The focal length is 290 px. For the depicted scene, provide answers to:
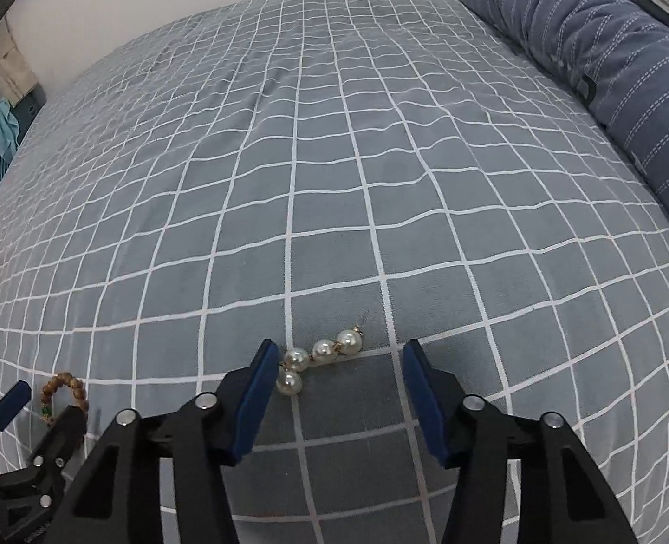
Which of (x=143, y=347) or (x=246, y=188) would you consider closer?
(x=143, y=347)

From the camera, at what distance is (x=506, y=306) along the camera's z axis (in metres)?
0.13

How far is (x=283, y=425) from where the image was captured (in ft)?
0.37

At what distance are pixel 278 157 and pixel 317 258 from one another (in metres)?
0.10

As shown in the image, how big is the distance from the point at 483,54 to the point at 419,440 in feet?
1.75

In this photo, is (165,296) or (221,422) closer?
(221,422)

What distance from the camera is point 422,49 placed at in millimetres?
324

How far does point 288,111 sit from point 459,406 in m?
0.28

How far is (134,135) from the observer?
27.6cm

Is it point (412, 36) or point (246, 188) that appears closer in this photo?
point (246, 188)

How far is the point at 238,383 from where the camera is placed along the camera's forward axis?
8.4 centimetres

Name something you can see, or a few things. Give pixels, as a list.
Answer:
- bracelet [65, 389]

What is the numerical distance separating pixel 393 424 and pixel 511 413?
0.06 m

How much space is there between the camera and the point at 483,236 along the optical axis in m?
0.15

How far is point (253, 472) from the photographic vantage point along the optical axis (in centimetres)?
10.3

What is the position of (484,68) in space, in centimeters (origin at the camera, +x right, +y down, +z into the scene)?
(21.5, -29.8, 29.5)

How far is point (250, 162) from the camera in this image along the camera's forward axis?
0.21 m

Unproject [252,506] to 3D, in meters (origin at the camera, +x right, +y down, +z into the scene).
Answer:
(-0.039, 0.107, 0.094)
